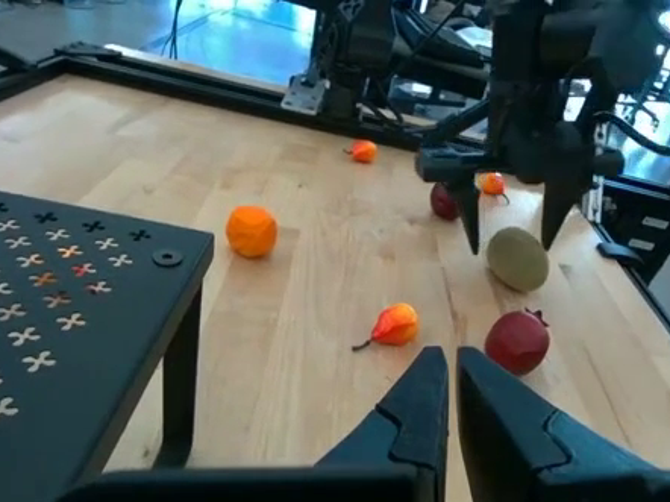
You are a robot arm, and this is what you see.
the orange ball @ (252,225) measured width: 4.0 cm
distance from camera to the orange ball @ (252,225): 40.1 cm
